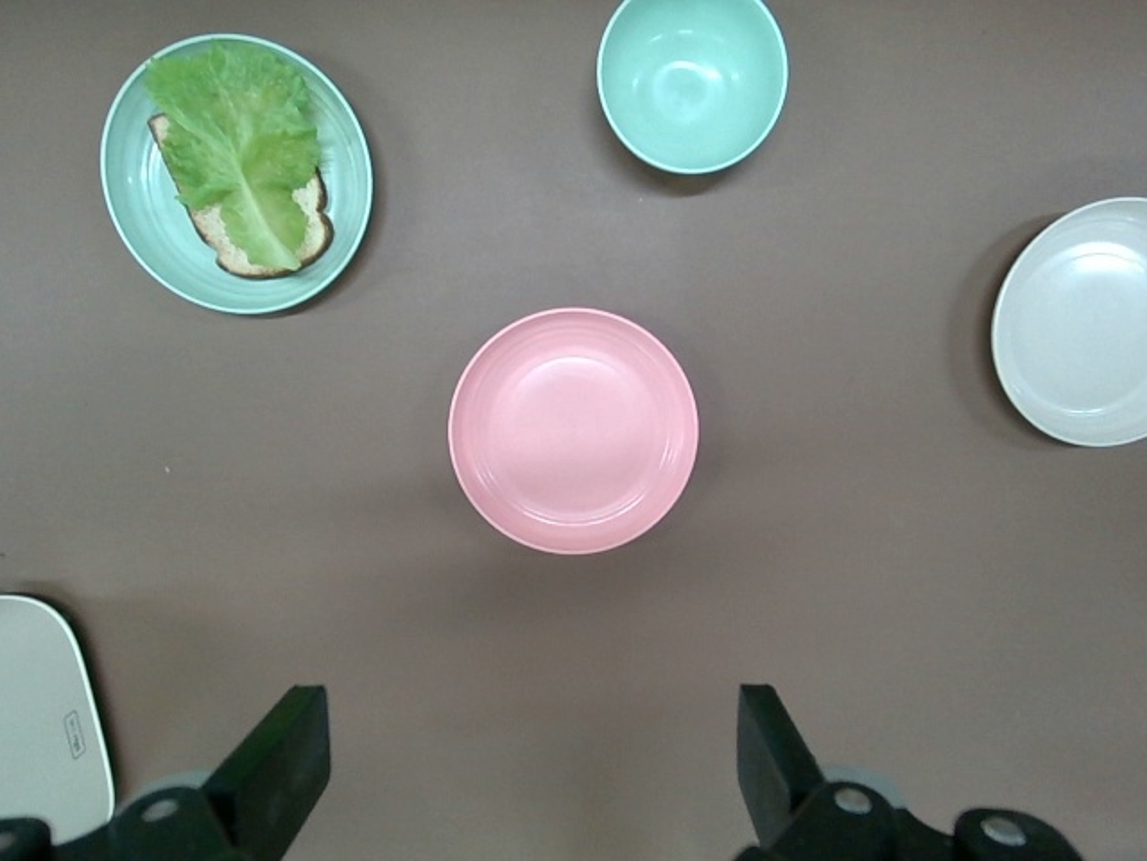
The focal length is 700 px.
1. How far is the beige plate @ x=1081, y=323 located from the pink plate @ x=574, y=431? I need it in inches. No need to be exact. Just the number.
17
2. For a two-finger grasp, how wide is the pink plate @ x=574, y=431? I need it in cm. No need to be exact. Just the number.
20
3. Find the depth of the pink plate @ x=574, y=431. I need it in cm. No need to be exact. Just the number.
57
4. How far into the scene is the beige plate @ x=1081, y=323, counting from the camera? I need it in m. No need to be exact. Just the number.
0.56
